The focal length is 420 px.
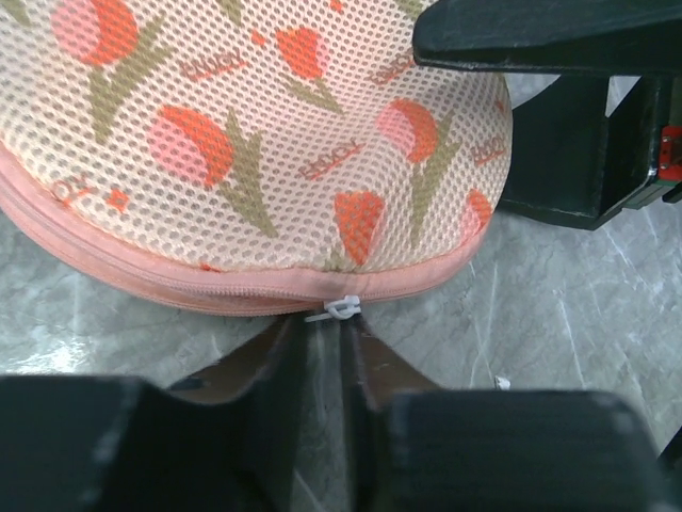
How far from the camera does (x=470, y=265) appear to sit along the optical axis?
0.623 ft

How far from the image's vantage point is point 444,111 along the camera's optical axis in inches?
5.71

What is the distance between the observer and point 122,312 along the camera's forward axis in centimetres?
13.4

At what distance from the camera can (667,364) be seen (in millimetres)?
217

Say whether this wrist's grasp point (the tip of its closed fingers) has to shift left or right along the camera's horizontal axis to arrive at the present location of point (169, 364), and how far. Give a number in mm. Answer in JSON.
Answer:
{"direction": "left", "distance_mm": 49}

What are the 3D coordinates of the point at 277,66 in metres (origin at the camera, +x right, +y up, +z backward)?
(-0.021, 0.067, -0.144)

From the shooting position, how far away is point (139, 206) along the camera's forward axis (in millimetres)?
106

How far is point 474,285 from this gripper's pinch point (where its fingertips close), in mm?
77

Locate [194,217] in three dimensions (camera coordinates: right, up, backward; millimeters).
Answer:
(-38, 11, -110)

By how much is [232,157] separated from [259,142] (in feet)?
0.04

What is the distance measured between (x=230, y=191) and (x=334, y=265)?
0.04 metres

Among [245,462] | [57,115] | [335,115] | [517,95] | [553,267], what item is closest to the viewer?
[245,462]

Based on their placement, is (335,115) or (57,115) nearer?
(57,115)

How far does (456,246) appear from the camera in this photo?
0.449ft

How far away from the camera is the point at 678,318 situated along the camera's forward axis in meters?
0.23

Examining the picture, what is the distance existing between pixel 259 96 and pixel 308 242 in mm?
56

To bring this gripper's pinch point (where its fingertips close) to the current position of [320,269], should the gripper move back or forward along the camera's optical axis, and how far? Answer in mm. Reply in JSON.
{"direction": "back", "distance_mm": 36}

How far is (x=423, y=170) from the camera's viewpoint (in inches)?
5.29

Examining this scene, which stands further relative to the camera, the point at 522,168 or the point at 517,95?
the point at 517,95

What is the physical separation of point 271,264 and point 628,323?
20.1 centimetres

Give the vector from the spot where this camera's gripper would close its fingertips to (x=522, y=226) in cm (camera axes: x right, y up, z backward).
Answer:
(9.8, 3.4, -5.9)

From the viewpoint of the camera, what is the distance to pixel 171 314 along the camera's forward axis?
0.457 feet

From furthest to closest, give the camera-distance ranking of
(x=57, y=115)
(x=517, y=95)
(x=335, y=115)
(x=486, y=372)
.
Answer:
(x=517, y=95) → (x=486, y=372) → (x=335, y=115) → (x=57, y=115)

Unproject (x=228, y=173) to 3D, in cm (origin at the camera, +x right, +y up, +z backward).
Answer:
(-3.2, 2.4, -11.9)

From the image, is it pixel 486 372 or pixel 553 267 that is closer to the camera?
pixel 486 372

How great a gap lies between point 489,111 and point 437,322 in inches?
3.35
